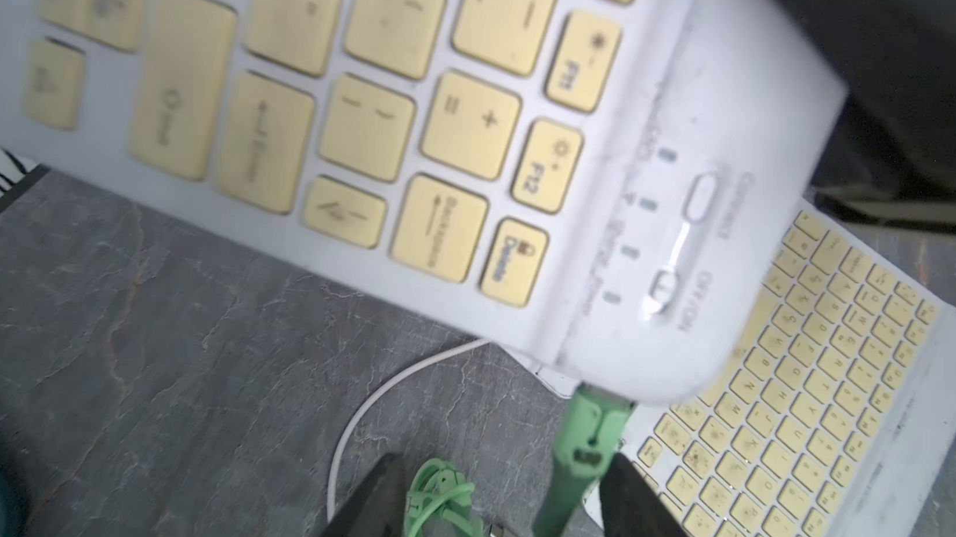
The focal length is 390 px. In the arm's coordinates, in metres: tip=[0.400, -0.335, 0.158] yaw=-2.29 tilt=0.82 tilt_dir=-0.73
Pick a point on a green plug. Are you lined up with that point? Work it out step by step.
Green plug: pixel (590, 430)
Going straight down, the gripper lands at: (502, 425)
Gap right in the image ~ 0.015 m
Gap up in the image ~ 0.009 m
Image right, in the arm's axes = (cos(yaw), sin(yaw)) = (cos(-2.29), sin(-2.29)) = (-0.659, -0.752)
Image up, in the arm's axes = (-sin(yaw), cos(yaw)) = (0.752, -0.659)
Move = gap right * image right + gap up * image up = 0.015 * (-0.659, -0.752) + 0.009 * (0.752, -0.659) = (-0.003, -0.017) m
New position = tip + move = (0.400, -0.335) + (-0.003, -0.017) = (0.397, -0.352) m
Length of the move = sqrt((-0.003)**2 + (-0.017)**2) = 0.017 m
Lined up (within 0.02 m)? 0.017 < 0.02, so yes
